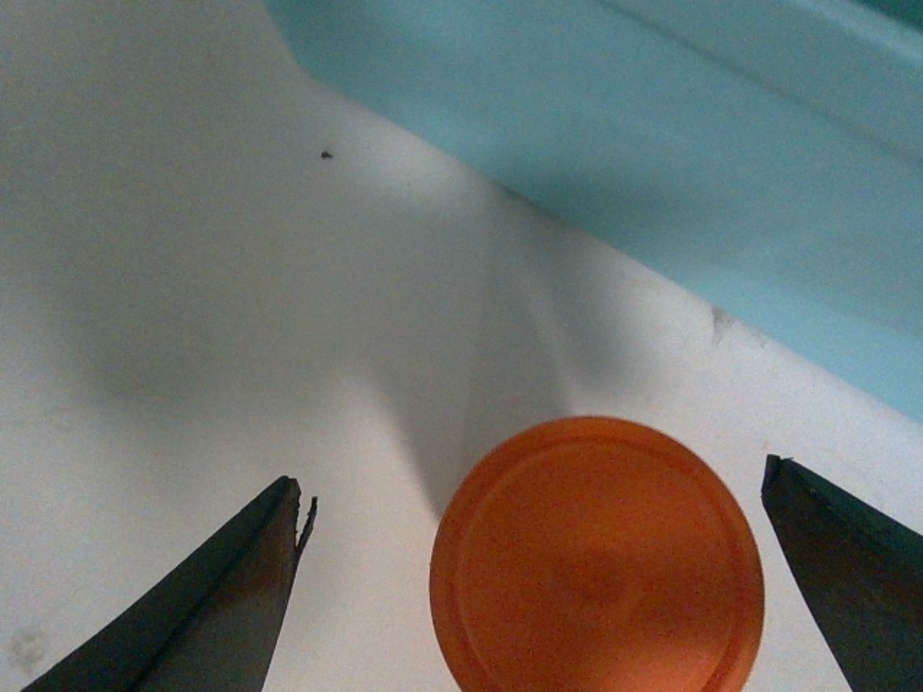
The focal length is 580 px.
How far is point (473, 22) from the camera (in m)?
0.112
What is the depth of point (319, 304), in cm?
17.2
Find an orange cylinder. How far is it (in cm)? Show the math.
Location: (597, 555)
Edge pixels: (433, 554), (757, 554)
Apparent size = 757 - 433 = 324 px
Physical size ~ 4.7 cm
Distance from the camera = focal length * physical size / apparent size = 580 * 4.7 / 324 = 8.4 cm
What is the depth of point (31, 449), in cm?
16.1
